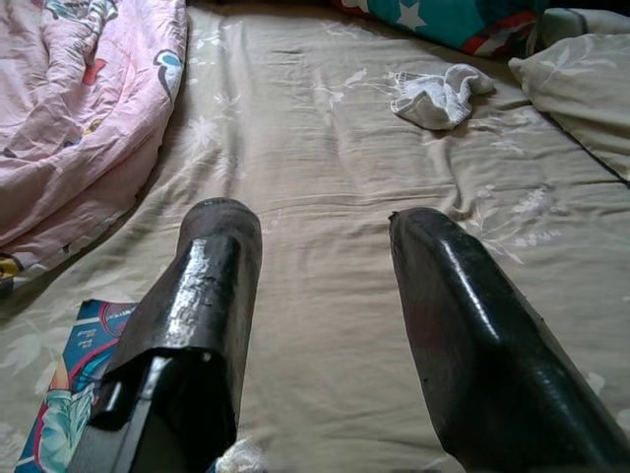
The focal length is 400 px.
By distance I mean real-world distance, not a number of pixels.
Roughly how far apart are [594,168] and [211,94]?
61.7cm

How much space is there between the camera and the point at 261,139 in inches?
23.57

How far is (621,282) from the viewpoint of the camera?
453 mm

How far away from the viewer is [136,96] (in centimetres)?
57.0

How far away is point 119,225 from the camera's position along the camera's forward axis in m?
0.47

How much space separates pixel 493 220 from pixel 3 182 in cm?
56.6

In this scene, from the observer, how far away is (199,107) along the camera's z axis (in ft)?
2.08

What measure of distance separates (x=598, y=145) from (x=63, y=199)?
2.385 ft

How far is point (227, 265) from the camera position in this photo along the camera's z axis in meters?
0.07

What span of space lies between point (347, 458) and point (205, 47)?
2.455ft

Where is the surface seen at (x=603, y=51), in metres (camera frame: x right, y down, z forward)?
(0.460, -0.287, 0.626)

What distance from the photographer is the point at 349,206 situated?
52.1 cm

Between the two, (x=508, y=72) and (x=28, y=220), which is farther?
(x=508, y=72)

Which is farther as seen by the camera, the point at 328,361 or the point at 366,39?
the point at 366,39

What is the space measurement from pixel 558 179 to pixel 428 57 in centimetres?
36.7

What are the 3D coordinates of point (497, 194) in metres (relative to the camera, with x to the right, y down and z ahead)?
(0.256, -0.053, 0.552)

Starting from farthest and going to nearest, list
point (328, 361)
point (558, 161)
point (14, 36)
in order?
point (14, 36) > point (558, 161) > point (328, 361)

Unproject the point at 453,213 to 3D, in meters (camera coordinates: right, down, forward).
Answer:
(0.183, -0.025, 0.520)

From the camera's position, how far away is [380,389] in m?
0.36

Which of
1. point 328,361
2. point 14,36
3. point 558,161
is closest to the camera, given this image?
point 328,361

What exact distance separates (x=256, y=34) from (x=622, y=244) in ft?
2.42

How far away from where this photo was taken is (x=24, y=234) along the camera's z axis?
41.3 centimetres

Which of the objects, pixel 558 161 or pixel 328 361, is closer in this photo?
pixel 328 361
